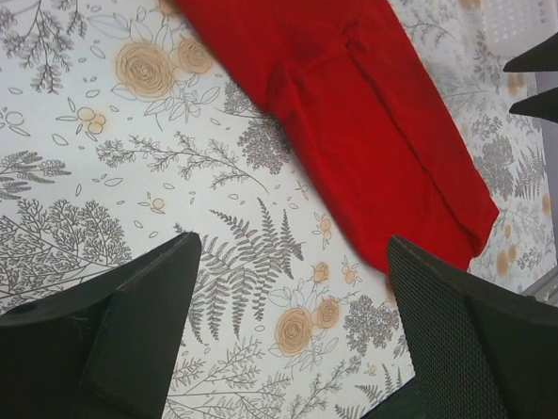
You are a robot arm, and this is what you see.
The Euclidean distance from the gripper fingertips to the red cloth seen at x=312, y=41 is 25.0 cm.
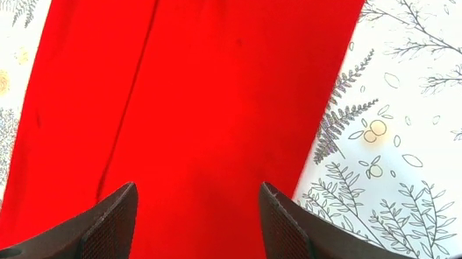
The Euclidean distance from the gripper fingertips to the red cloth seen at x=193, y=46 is 12.4 cm.
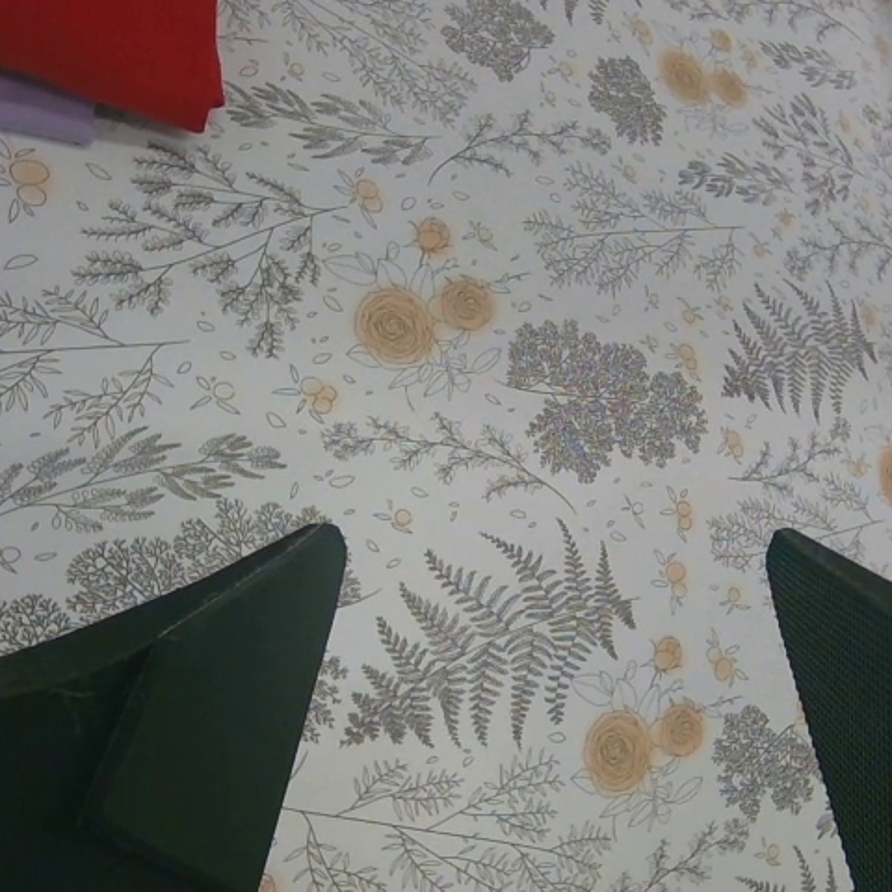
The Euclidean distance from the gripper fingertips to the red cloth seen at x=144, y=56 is 27.6 cm.
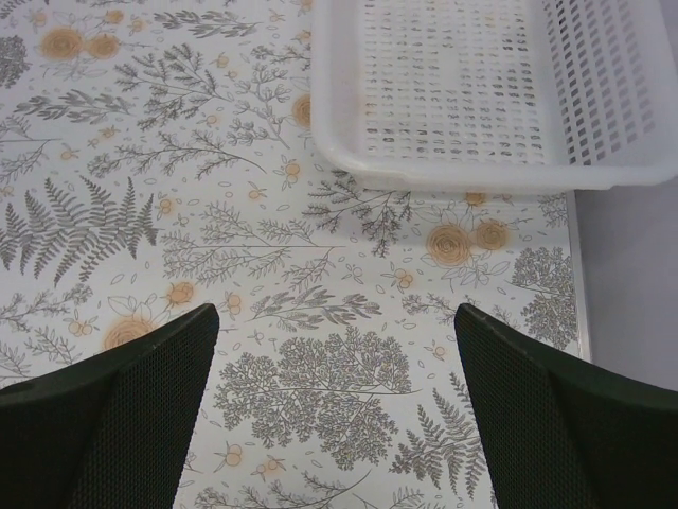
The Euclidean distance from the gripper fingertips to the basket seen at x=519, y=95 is 37.4 cm.
